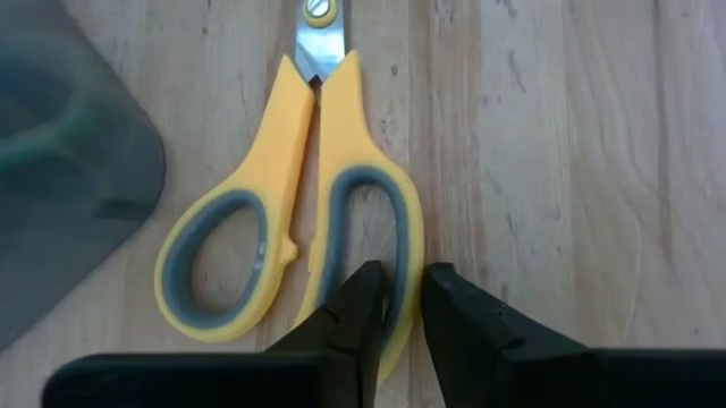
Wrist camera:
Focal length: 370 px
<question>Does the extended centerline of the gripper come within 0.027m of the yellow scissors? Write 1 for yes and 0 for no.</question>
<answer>0</answer>
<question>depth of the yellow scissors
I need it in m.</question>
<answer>Approximately 0.103m</answer>
